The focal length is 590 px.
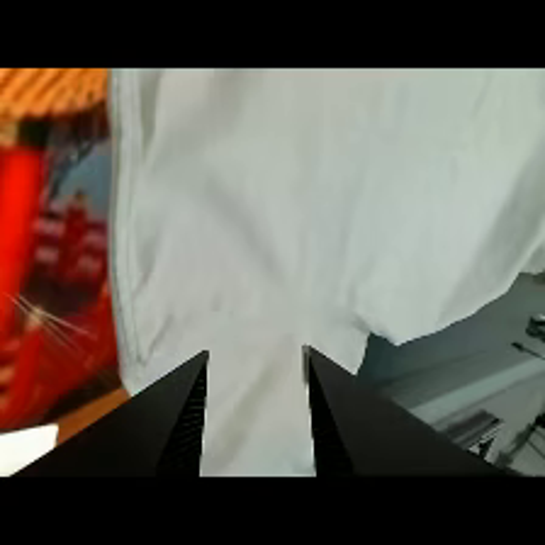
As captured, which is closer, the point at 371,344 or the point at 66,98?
the point at 66,98

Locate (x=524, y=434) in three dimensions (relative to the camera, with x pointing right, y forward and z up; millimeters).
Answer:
(532, 1151, -301)

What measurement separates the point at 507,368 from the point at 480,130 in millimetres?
470

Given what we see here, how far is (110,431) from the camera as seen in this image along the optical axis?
12.1 cm

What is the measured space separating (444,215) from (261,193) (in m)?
0.243

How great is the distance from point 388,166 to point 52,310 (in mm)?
262

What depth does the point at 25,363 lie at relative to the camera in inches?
11.01

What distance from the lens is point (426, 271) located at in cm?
54.1

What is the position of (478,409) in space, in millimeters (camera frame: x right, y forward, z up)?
(321, 838, -184)

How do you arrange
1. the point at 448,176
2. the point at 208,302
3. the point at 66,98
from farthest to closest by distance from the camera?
the point at 448,176 > the point at 208,302 > the point at 66,98

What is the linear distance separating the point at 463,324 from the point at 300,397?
30.6 centimetres

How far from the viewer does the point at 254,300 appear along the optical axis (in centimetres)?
37.6

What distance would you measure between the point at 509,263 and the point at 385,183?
0.320 meters

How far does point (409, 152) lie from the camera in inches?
17.25

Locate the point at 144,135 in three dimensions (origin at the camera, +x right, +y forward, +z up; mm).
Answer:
(-51, 271, 68)

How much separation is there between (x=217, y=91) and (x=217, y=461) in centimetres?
21.7

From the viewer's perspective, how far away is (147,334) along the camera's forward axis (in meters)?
0.320

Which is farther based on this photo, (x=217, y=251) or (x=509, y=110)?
(x=509, y=110)

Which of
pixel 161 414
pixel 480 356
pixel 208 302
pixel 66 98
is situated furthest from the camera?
pixel 480 356

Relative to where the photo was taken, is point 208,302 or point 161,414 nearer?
point 161,414

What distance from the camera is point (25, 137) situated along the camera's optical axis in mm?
239

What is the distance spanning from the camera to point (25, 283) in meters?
0.263

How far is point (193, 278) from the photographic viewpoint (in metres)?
0.328
